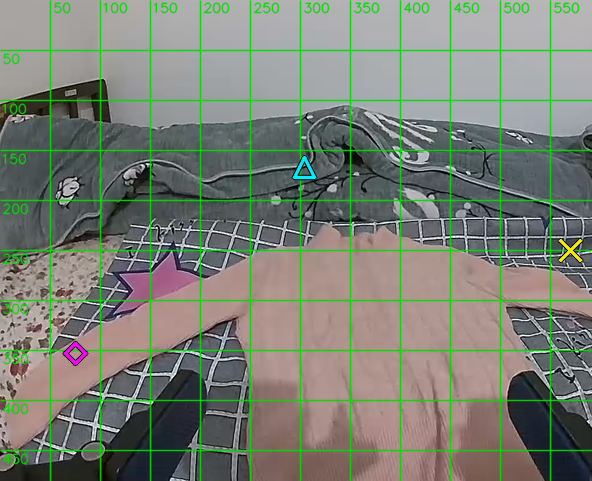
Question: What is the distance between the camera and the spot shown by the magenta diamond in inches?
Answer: The depth is 15.4 inches.

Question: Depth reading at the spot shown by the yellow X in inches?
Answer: 22.4 inches, roughly.

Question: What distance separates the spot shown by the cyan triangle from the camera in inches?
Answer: 27.8 inches from the camera.

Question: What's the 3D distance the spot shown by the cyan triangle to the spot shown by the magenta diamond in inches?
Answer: Close to 20.4 inches.

